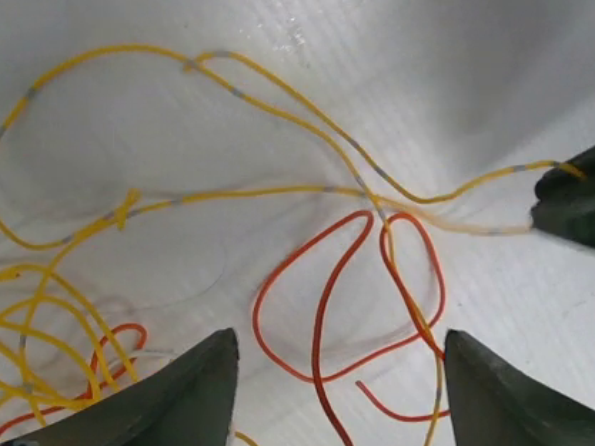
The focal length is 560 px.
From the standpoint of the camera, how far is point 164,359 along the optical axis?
7.57 inches

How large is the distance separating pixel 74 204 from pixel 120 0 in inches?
2.26

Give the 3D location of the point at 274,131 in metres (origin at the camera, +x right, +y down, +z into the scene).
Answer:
(-0.007, -0.026, 0.170)

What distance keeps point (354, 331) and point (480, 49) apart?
0.104 metres

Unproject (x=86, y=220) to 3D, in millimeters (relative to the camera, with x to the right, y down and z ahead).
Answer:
(-62, 0, 170)

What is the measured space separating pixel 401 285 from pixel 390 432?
7.2 centimetres

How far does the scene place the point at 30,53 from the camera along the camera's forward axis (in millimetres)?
152

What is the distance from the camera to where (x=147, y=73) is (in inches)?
6.23

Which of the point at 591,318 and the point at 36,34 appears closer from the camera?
the point at 36,34

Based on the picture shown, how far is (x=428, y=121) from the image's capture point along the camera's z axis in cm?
17.7

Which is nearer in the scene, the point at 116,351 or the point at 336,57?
the point at 336,57

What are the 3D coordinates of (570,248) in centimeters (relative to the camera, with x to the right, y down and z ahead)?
(10.4, 1.0, 20.7)

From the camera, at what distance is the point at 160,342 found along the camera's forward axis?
0.190 metres

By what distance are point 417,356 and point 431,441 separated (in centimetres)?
4.8

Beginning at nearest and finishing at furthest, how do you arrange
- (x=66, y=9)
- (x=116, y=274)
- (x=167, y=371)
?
(x=167, y=371) < (x=66, y=9) < (x=116, y=274)

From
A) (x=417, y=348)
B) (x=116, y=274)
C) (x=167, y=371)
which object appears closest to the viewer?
(x=167, y=371)

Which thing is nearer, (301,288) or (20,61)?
(20,61)

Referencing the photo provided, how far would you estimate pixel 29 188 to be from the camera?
16.4cm

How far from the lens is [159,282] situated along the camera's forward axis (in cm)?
18.2

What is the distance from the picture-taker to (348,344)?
204mm

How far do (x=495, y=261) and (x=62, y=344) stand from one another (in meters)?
0.153

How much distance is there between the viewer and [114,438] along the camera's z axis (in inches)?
3.03

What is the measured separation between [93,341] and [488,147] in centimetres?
14.4
